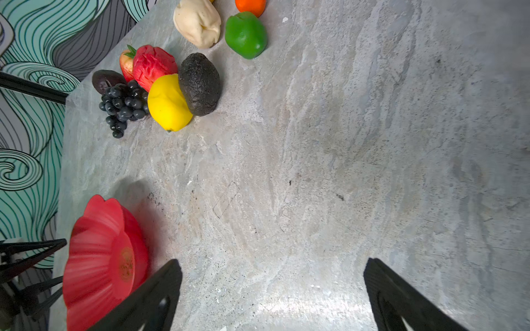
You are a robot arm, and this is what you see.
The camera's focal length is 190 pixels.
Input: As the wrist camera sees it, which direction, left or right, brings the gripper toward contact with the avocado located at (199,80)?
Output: left
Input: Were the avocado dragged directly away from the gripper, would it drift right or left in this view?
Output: left
